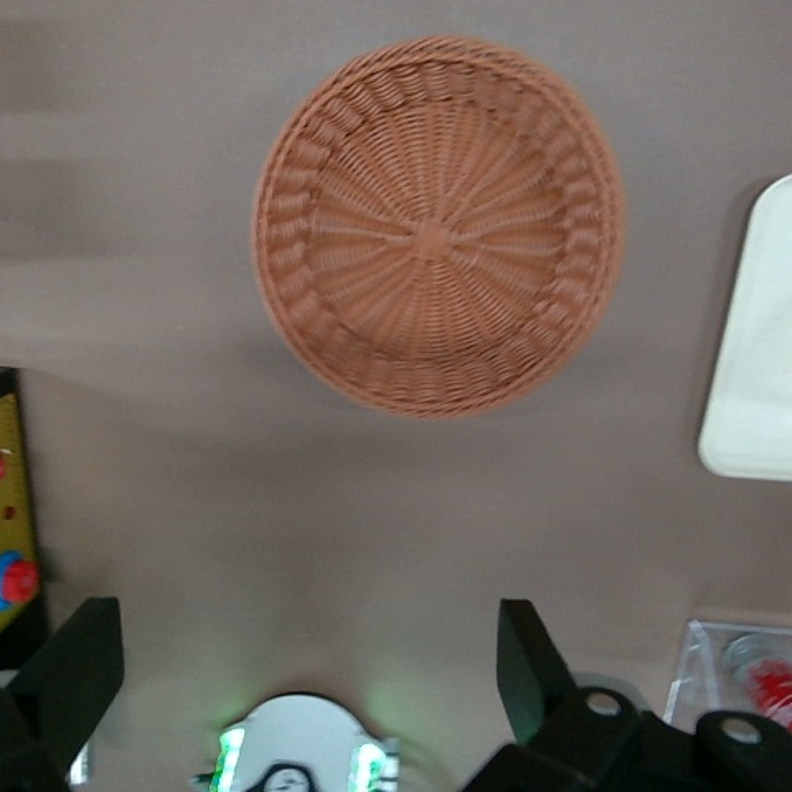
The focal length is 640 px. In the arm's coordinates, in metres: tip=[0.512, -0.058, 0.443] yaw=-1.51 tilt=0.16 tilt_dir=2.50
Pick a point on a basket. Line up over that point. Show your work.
Basket: pixel (439, 223)
Spot straight below the gripper: (396, 325)
Gap right in the image ≈ 0.036 m
Gap up in the image ≈ 0.089 m
Image right, in the arm's axes = (cos(yaw), sin(yaw)) = (cos(-1.51), sin(-1.51)) = (0.061, -0.998)
Image up, in the arm's axes = (-sin(yaw), cos(yaw)) = (0.998, 0.061)
Move = gap right * image right + gap up * image up = 0.036 * (0.061, -0.998) + 0.089 * (0.998, 0.061) = (0.091, -0.030) m
Goal = tip + move = (0.512, -0.058) + (0.091, -0.030) = (0.603, -0.088) m
Distance to move = sqrt(0.091^2 + (-0.030)^2) = 0.096 m
Lined up before moving (within 0.02 m)? 0.096 >= 0.02, so no
